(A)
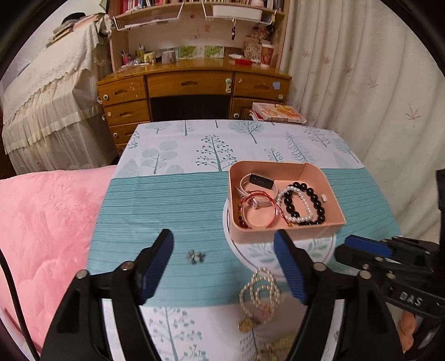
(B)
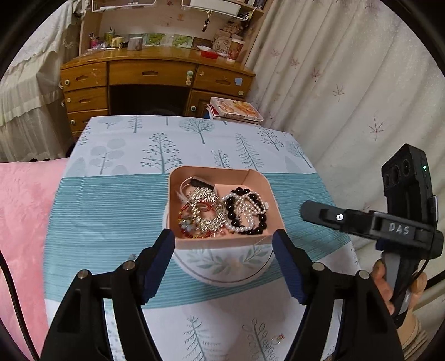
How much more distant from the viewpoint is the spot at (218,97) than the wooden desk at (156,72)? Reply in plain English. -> Depth difference is 21.2 centimeters.
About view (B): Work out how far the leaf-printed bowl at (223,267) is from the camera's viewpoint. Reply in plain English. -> Somewhere near 24.0 centimeters.
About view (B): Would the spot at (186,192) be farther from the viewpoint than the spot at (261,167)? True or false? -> False
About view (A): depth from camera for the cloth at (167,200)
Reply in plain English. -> It's roughly 27.7 centimeters from the lens.
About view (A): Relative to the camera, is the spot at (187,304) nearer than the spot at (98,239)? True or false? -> True
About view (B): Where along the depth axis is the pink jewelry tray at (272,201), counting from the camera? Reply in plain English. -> Around 29.0 centimeters.
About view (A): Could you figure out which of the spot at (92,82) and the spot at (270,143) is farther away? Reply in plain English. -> Probably the spot at (92,82).
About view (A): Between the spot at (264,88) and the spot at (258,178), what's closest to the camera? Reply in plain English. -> Should be the spot at (258,178).
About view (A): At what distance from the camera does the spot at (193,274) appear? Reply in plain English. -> Roughly 20.3 centimeters from the viewpoint.
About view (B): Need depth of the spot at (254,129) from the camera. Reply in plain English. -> The spot at (254,129) sits about 50.7 centimeters away.
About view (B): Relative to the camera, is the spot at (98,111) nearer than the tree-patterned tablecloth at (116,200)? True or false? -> False
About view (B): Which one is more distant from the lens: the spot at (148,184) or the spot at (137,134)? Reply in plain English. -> Probably the spot at (137,134).
